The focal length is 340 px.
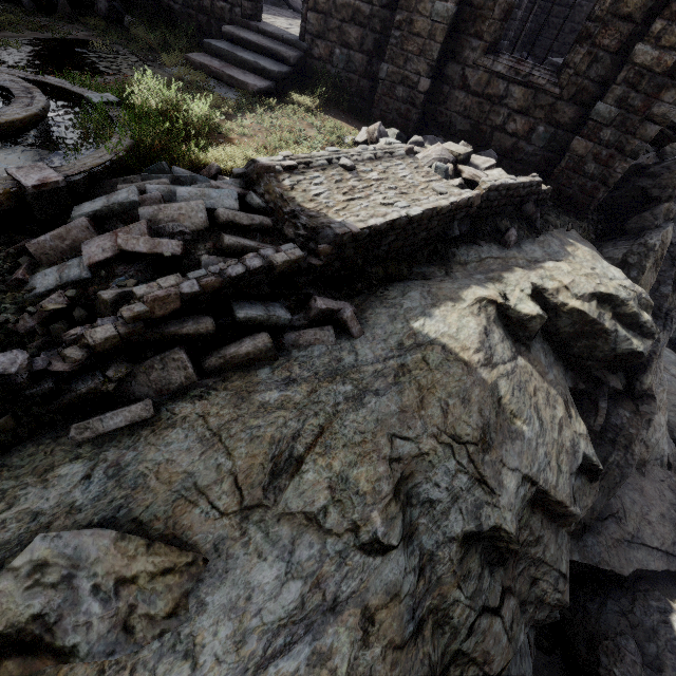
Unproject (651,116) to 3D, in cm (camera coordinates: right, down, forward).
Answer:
(639, -451, 689)

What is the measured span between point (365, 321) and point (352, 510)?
2.39 meters

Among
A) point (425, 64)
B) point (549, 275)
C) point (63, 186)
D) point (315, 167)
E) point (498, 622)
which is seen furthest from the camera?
point (425, 64)

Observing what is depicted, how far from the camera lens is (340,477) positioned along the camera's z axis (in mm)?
3023

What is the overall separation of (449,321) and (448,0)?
758cm

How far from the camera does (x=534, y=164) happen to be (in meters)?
8.58

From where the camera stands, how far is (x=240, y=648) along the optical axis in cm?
221

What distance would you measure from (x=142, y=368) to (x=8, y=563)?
5.20ft

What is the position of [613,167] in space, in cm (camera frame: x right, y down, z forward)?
(623, -386, 765)

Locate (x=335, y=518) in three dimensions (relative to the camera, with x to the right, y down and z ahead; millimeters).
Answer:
(-23, 1537, 2885)

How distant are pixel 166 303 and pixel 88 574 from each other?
2.05 m

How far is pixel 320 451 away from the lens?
3100 millimetres

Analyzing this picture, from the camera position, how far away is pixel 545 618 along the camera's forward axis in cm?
448

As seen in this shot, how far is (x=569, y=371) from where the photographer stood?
7133mm

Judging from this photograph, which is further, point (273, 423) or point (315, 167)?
point (315, 167)

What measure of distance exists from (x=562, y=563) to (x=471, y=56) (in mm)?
10208

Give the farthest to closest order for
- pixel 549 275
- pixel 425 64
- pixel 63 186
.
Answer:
pixel 425 64
pixel 549 275
pixel 63 186

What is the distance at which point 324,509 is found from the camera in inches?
114

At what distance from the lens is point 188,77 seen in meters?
8.28

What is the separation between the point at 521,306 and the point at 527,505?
2.99 meters

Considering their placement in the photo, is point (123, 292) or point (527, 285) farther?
point (527, 285)

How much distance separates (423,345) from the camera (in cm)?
438
